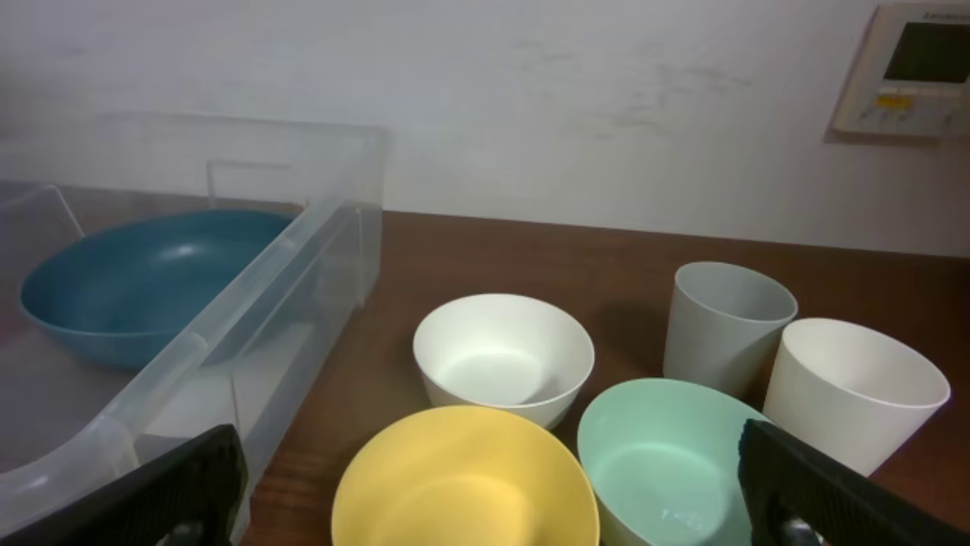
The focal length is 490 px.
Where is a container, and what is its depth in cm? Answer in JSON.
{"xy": [112, 172], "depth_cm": 44.6}
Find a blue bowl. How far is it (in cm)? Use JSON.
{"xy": [123, 288], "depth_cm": 40.6}
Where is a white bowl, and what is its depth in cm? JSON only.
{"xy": [503, 348], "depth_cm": 38.0}
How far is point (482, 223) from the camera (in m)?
0.608
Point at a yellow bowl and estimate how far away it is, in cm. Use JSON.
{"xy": [463, 478], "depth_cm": 27.9}
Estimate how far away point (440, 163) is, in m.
0.596
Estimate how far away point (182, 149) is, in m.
0.461
